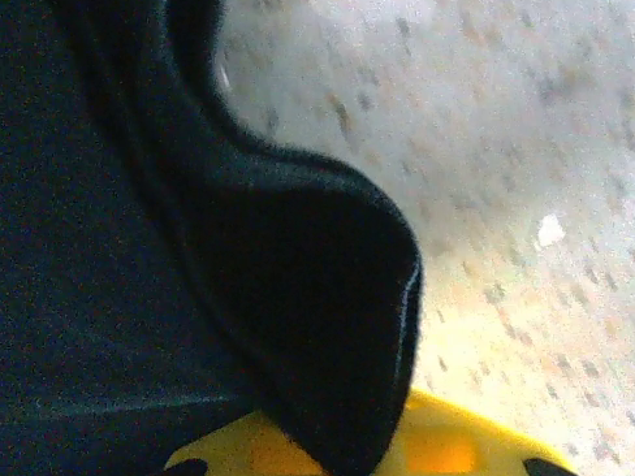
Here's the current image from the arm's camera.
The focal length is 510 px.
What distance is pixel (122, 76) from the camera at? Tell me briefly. 86 millimeters or so.
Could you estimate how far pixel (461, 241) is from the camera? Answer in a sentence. The depth is 87 millimeters.
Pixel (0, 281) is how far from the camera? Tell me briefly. Roughly 115 millimeters from the viewpoint.
